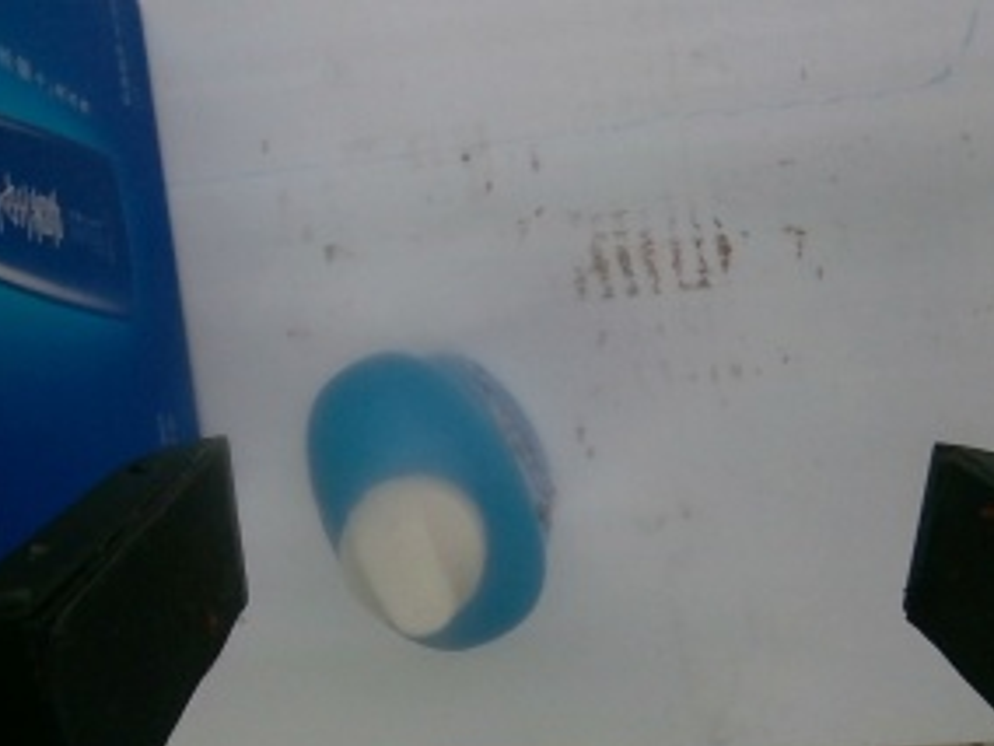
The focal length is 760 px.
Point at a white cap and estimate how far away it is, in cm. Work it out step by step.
Pixel: (411, 551)
Edge pixels: (364, 496), (468, 600)
Size in pixels = sqrt((468 - 364)**2 + (600 - 496)**2) = 147 px
Actual size ~ 3.3 cm
Distance = focal length * actual size / size in pixels = 760 * 3.3 / 147 = 17.1 cm
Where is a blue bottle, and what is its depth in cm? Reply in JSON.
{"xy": [432, 488], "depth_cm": 17.2}
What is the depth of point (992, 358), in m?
0.34
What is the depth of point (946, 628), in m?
0.09
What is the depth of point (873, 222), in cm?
33.8
